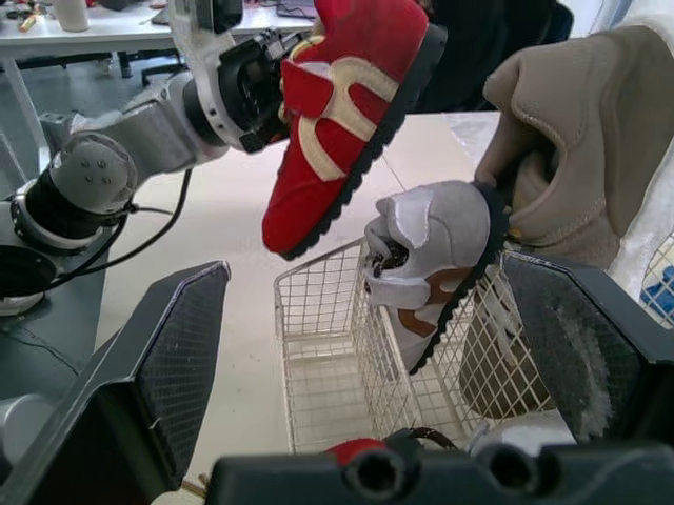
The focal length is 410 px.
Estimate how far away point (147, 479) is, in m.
0.066
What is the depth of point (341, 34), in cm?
18.7
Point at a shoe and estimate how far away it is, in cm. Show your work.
Pixel: (354, 79)
Edges: (283, 93), (381, 147)
Span in the image = √((381 − 283)² + (147 − 93)²) = 112 px
Actual span ≈ 5.6 cm
Distance from the camera = focal length × actual span ÷ span in the image = 410 × 5.6 ÷ 112 = 20.5 cm
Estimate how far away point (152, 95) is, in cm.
27.5
